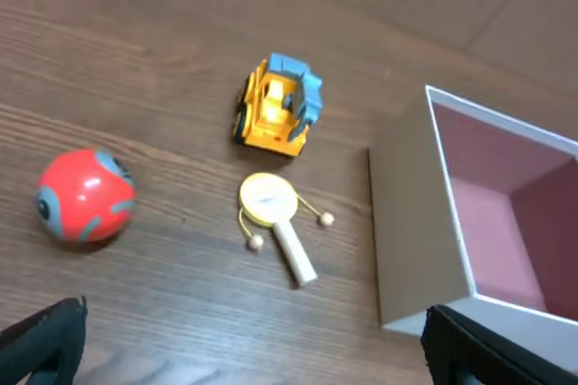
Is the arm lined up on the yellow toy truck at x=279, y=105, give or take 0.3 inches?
no

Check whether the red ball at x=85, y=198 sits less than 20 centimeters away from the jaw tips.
yes

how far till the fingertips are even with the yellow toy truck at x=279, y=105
about 22.0 centimeters

